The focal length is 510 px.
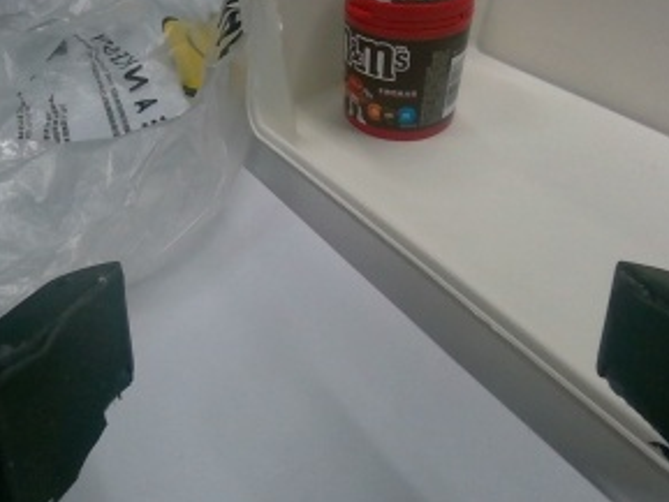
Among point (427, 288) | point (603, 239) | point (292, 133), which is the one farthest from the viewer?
point (292, 133)

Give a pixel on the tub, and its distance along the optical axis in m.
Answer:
(408,52), 0.240 m

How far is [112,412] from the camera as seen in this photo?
0.556ft

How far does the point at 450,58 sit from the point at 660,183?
4.91 inches

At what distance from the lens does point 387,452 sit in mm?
165

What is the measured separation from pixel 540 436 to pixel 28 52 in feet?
1.129

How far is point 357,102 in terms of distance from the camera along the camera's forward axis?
0.899 ft

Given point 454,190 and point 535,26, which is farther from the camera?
point 535,26

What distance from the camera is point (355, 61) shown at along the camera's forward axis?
0.258 m

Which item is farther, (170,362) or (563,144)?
(563,144)

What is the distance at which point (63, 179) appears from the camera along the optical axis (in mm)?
205

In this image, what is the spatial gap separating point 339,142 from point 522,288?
12.5 centimetres

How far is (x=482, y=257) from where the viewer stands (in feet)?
0.730

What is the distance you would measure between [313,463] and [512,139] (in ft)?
0.679

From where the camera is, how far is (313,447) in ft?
0.543

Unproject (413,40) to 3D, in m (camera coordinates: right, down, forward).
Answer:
(0.037, -0.099, 0.236)

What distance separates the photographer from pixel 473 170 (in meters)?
0.264

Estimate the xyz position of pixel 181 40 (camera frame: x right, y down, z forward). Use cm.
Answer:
(-10.2, -14.1, 33.4)
